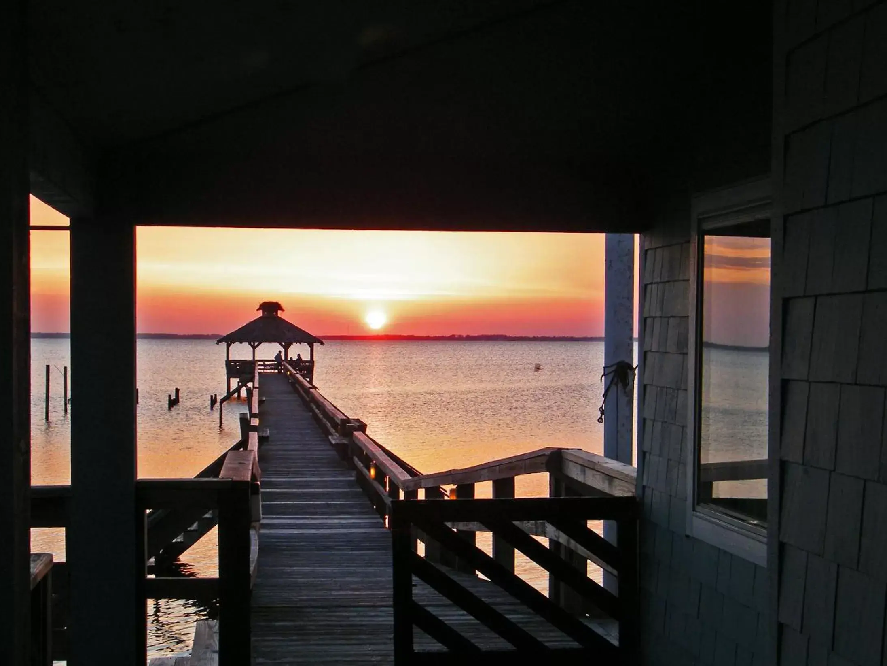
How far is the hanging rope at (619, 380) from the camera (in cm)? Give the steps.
Endpoints: (624, 360), (600, 423)
True size ≈ 40.1 cm
Size in pixels = √((624 − 600)² + (423 − 360)²) = 67 px
Focal length ≈ 1070 px
Distance from the camera = focal length × true size / size in pixels = 1070 × 40.1 / 67 = 640.4 cm
